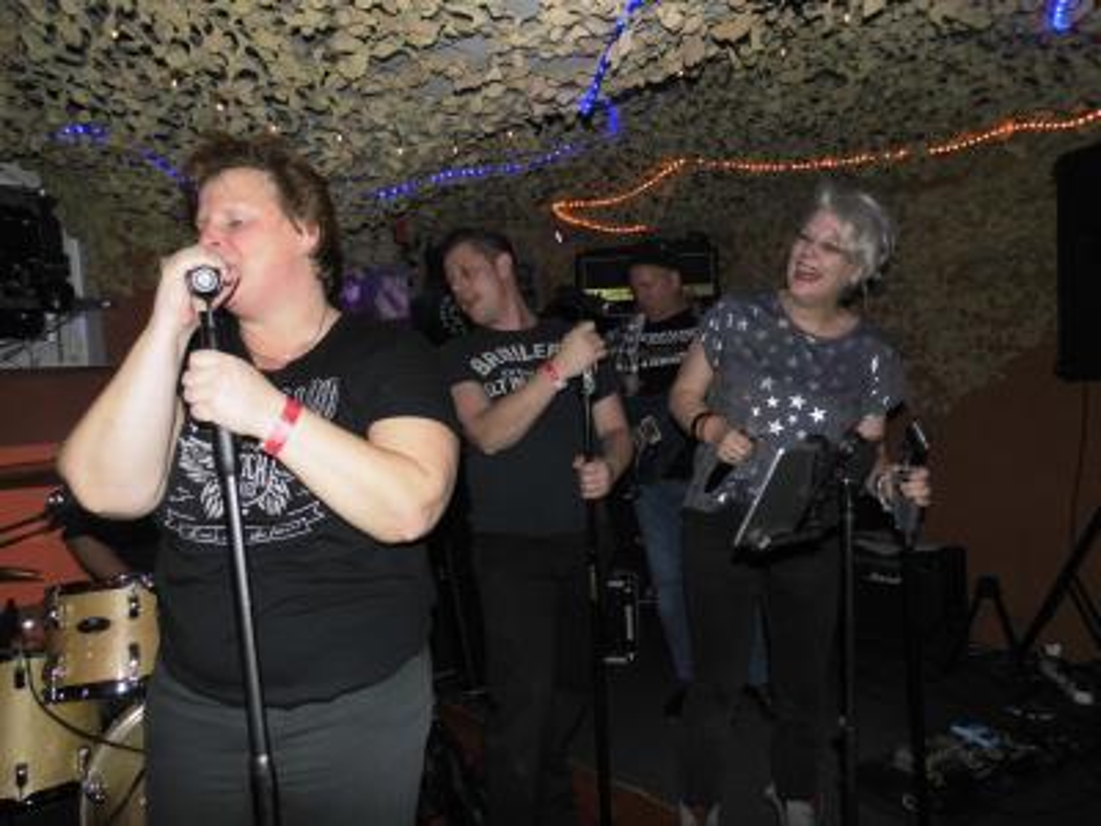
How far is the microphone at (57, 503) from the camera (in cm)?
210.0
